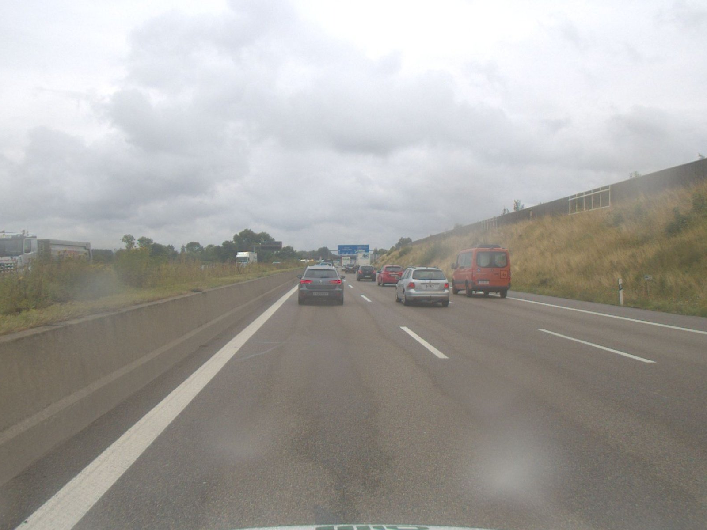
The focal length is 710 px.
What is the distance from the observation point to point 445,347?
1374 centimetres

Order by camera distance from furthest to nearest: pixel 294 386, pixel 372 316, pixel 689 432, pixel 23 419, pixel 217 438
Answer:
pixel 372 316 > pixel 294 386 > pixel 689 432 > pixel 217 438 > pixel 23 419

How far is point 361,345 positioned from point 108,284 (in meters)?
4.85

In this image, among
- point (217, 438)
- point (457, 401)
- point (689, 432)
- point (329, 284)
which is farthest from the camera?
point (329, 284)

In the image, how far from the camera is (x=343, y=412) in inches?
295

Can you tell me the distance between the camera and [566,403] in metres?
8.26

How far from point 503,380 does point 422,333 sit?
21.3ft

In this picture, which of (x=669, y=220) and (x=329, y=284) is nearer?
(x=329, y=284)

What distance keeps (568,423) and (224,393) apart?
390 cm

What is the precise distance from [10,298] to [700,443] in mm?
8158

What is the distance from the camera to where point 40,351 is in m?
5.75

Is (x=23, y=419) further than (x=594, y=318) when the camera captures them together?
No

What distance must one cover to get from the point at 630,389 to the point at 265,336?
25.8ft

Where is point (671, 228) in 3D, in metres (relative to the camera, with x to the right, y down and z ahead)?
(18.78, -2.07, 42.64)

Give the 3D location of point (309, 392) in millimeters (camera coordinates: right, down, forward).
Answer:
(-527, 1458, 8541)

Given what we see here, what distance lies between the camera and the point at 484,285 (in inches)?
1334

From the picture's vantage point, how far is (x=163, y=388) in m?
8.72

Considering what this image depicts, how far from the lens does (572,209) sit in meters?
73.2

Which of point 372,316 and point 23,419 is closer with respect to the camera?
point 23,419

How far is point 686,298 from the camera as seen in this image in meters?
31.7

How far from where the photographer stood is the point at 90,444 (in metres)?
5.94

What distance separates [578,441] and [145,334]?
544 cm

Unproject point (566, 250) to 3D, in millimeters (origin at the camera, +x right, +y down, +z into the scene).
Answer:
(17173, -1130, 58138)
